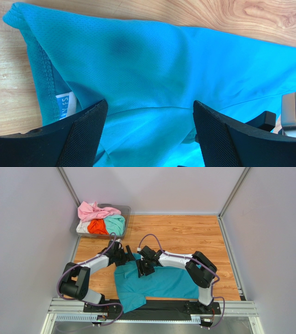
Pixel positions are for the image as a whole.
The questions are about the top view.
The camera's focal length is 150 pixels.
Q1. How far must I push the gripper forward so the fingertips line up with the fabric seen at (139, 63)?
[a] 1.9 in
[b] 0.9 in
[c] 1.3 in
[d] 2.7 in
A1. c

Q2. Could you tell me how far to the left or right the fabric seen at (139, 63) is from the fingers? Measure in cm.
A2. 1.0 cm left

